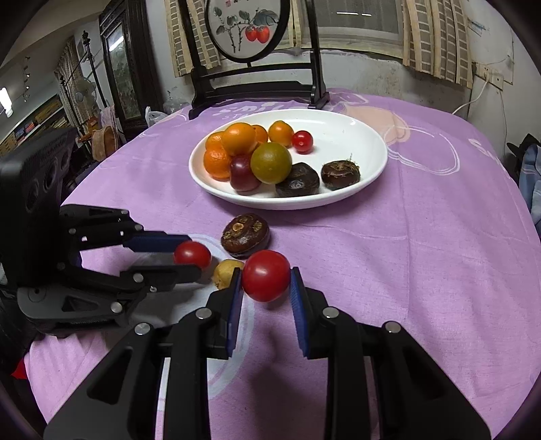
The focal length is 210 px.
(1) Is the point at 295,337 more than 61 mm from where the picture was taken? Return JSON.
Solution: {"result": true}
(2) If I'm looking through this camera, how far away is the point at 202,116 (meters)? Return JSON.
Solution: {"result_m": 0.457}
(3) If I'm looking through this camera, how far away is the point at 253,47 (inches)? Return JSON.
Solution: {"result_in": 13.6}
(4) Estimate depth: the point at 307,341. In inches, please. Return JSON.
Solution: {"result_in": 2.6}
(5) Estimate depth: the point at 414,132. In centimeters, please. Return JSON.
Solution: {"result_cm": 26.9}
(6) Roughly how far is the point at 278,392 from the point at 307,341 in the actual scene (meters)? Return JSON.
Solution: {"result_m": 0.070}
